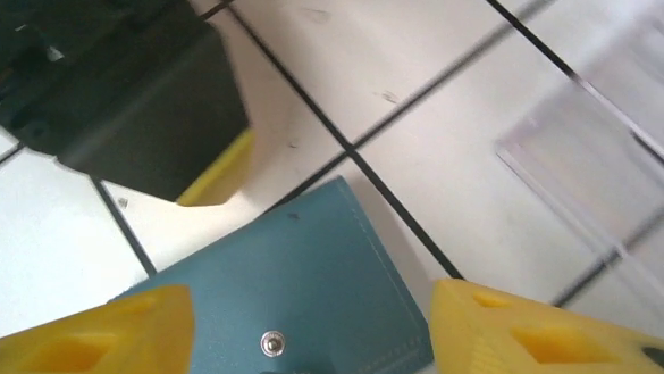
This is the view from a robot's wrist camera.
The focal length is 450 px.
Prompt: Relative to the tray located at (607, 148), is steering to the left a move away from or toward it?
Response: away from

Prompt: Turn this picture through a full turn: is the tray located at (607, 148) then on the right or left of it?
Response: right

